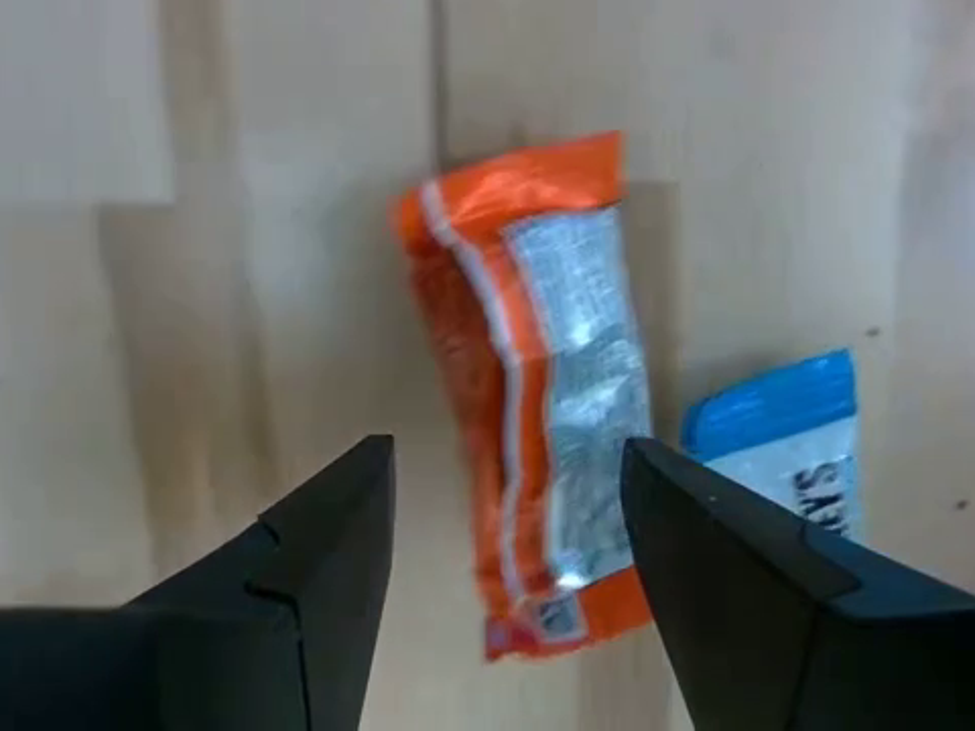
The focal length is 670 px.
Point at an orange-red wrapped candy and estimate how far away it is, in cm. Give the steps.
Pixel: (529, 407)
Edge pixels: (502, 154), (597, 642)
Size in the image = √((597 − 502)² + (642 − 154)²) = 497 px
True size ≈ 8.2 cm
Depth = focal length × true size ÷ size in the image = 670 × 8.2 ÷ 497 = 11.1 cm
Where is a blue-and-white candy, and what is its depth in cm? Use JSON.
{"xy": [783, 457], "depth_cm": 11.6}
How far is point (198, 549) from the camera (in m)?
0.121
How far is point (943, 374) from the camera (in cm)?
13.0
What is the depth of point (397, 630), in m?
0.127
